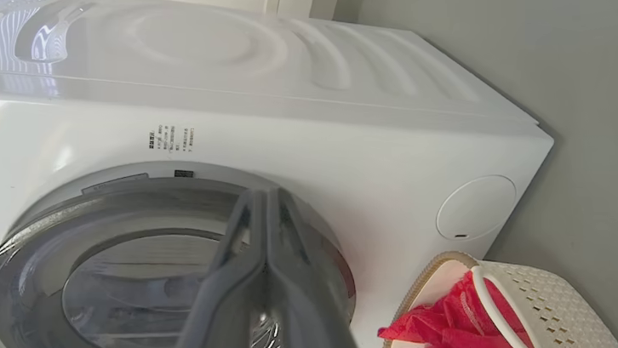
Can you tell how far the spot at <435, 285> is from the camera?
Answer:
Its depth is about 56.6 centimeters.
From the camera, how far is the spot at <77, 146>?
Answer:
Estimated at 38.7 centimeters.
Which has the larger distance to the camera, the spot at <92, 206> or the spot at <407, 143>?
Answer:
Probably the spot at <407, 143>.
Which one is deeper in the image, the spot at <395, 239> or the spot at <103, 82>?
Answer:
The spot at <395, 239>, I'd say.
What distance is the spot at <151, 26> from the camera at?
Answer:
Estimated at 56.0 centimeters.
